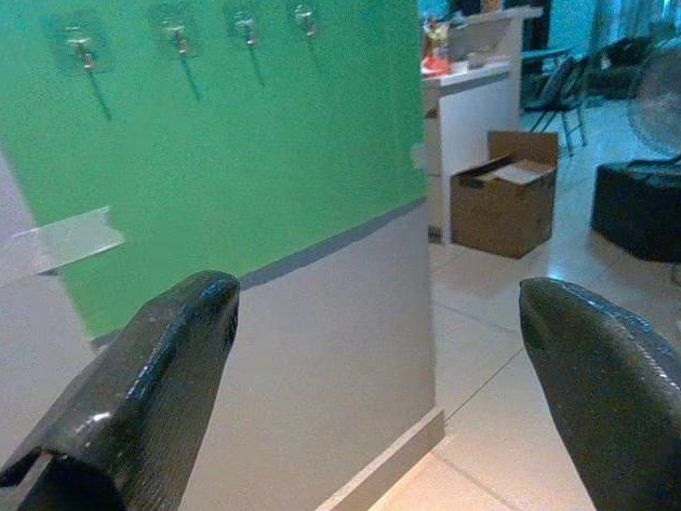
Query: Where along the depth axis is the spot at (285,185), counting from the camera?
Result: approx. 0.587 m
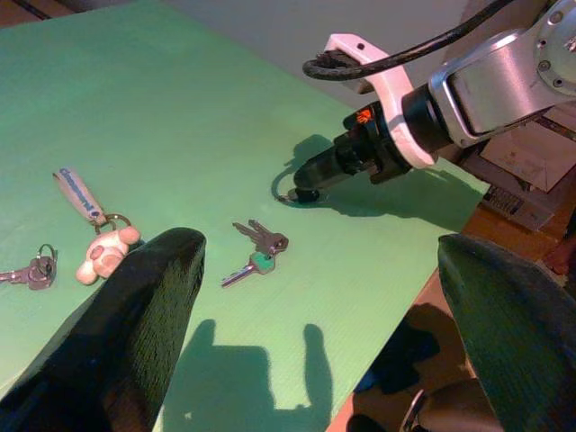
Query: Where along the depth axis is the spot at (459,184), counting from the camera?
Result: approx. 0.414 m
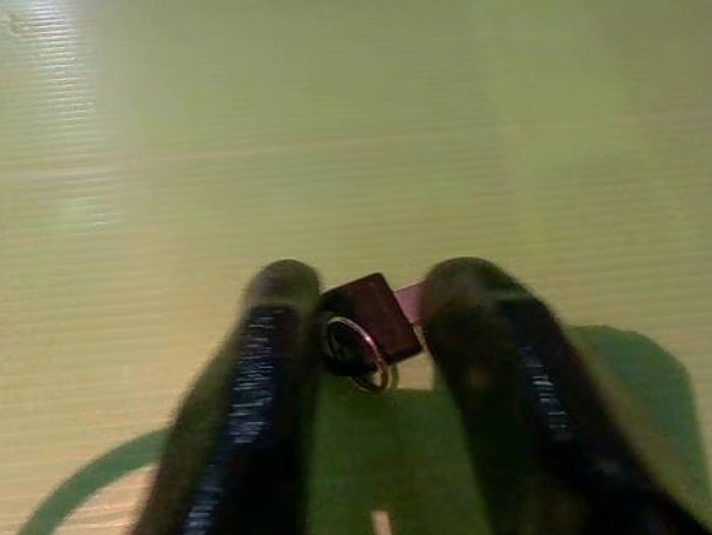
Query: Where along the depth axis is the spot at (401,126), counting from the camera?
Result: approx. 0.154 m
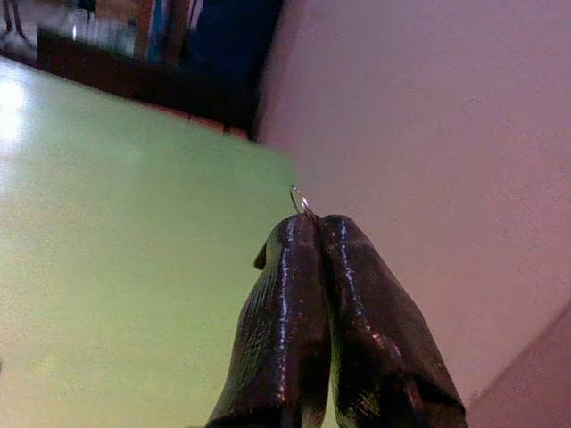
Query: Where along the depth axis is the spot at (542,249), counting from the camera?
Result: approx. 0.176 m
